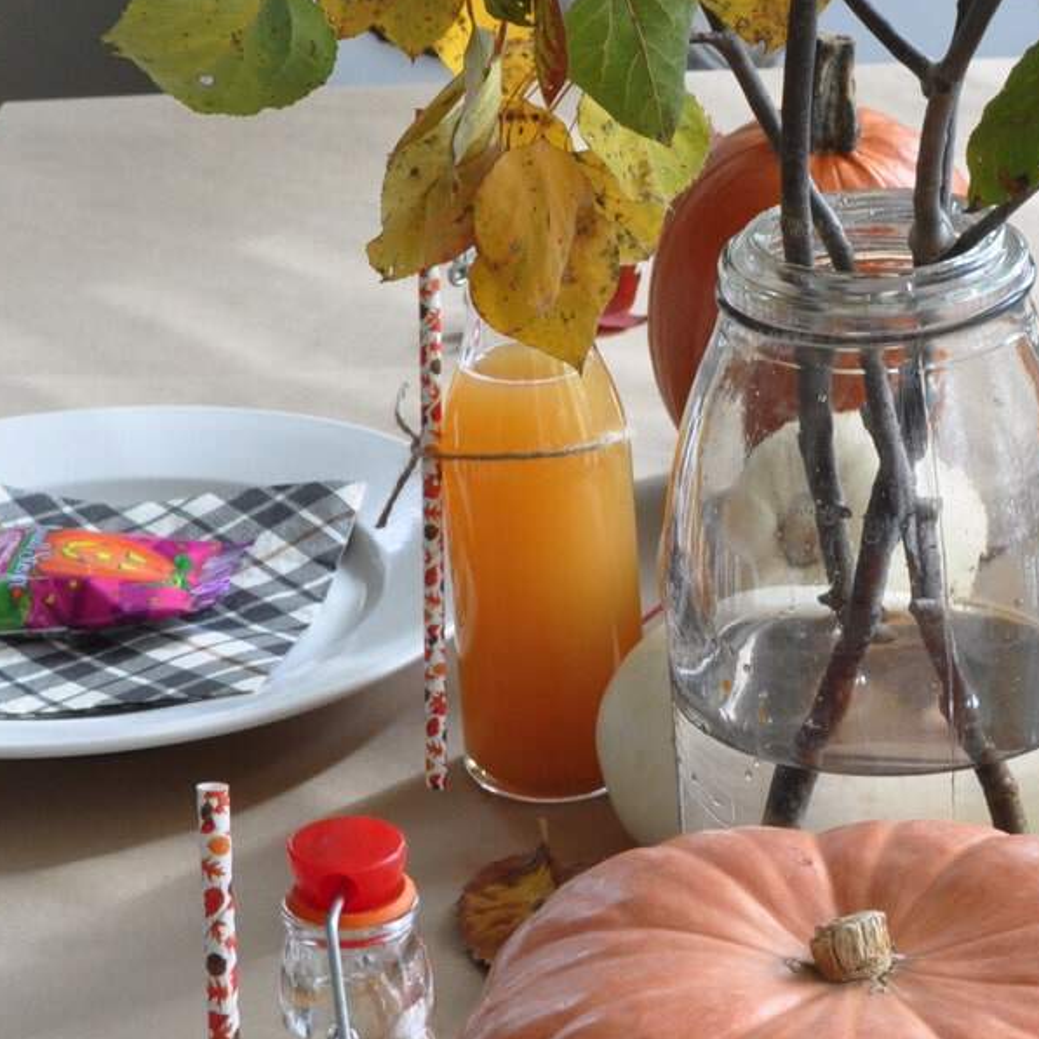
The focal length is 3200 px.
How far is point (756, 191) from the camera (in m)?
1.354
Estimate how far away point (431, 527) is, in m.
1.148
